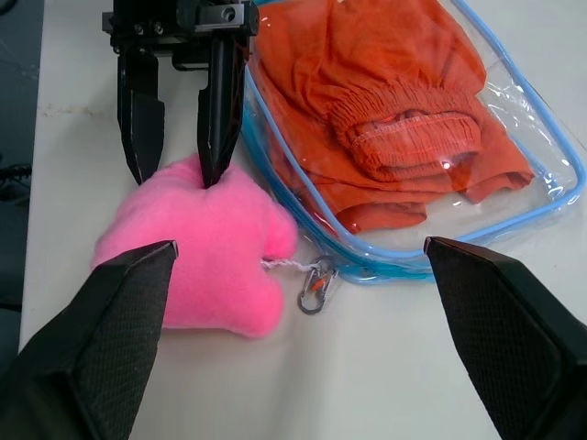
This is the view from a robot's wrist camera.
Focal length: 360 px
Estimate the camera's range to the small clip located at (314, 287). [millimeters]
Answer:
Approx. 212 mm
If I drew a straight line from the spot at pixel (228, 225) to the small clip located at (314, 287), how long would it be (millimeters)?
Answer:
Approx. 77 mm
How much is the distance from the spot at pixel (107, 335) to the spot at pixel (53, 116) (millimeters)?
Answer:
Approx. 231 mm
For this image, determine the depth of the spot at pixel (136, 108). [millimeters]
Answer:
Approx. 180 mm
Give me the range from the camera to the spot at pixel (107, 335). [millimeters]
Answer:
Approx. 63 mm
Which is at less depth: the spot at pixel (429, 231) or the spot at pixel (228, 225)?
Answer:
The spot at pixel (228, 225)
